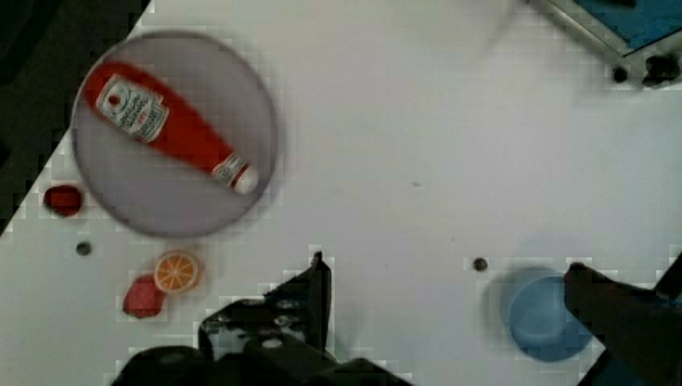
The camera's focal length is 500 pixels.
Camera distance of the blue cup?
approx. 0.590 m
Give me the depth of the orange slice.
approx. 0.549 m
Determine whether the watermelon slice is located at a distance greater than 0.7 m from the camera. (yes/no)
not in this picture
